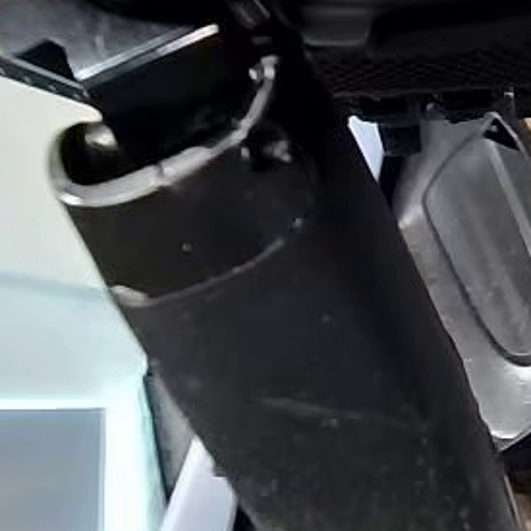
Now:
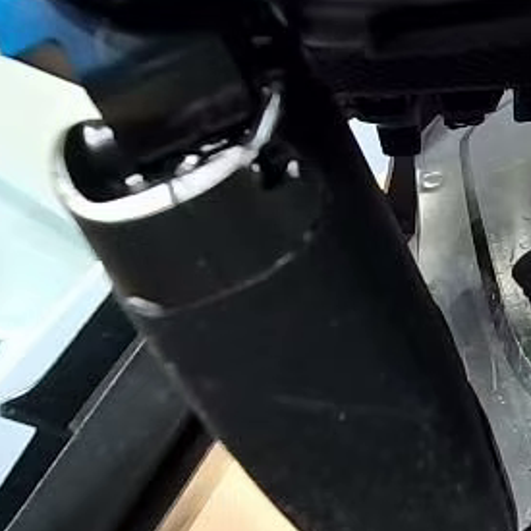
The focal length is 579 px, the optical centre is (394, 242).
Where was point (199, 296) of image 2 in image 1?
on the gripper
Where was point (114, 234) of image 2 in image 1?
on the gripper
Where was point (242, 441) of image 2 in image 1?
on the gripper
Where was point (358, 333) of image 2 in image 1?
on the gripper
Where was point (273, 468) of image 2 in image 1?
on the gripper
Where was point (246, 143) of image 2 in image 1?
moved
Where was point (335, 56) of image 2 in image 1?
on the gripper
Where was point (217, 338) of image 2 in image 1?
on the gripper
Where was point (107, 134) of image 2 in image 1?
on the gripper
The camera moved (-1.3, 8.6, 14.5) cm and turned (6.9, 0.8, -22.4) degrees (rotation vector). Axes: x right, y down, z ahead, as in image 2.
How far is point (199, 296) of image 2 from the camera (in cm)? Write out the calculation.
Same point in image 1: it moves with the camera, so can't triangulate
Depth ≈ 5.8 cm
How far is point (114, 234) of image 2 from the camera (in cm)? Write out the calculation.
Same point in image 1: it moves with the camera, so can't triangulate
Depth ≈ 5.5 cm
